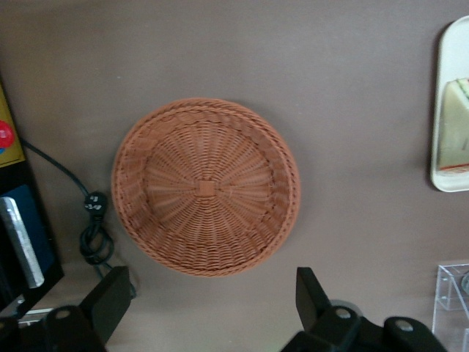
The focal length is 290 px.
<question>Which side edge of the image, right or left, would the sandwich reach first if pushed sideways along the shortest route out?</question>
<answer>right</answer>
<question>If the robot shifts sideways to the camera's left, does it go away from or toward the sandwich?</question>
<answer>away from</answer>
